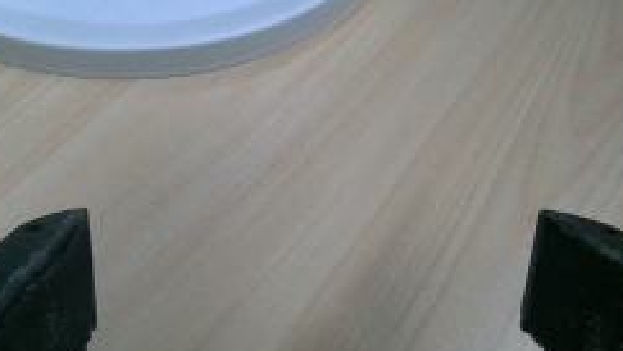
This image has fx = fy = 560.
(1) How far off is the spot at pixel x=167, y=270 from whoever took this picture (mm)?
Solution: Roughly 142mm
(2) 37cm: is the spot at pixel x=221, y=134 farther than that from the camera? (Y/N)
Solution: N
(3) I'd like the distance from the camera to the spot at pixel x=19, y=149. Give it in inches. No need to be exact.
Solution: Roughly 6in
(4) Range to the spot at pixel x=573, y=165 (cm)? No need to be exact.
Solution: Roughly 19cm
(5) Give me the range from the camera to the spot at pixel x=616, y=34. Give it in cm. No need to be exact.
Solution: Roughly 22cm
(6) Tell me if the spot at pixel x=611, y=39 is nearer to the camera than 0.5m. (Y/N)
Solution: Y
